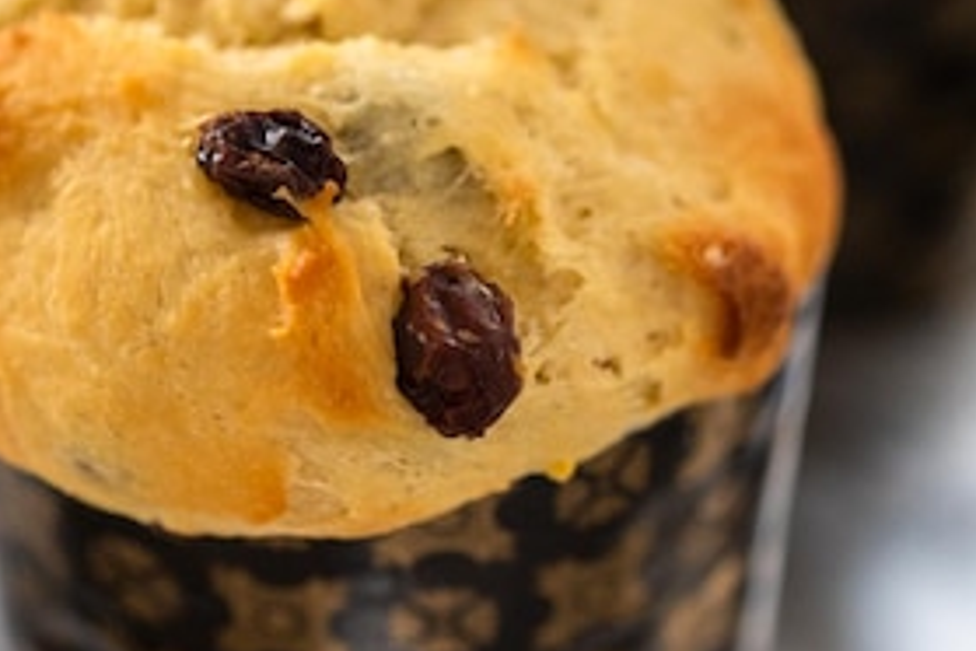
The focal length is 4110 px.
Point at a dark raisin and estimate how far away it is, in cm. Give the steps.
Pixel: (456, 348)
Edges: (442, 264), (470, 435)
Size in pixels = sqrt((470 - 442)^2 + (435 - 264)^2) = 173 px
Real size ≈ 1.4 cm
Distance = focal length * real size / size in pixels = 4110 * 1.4 / 173 = 33.3 cm
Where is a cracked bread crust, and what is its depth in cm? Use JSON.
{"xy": [414, 82], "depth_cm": 33.4}
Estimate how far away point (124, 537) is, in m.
0.34
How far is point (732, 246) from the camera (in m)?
0.33
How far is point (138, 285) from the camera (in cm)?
32.6
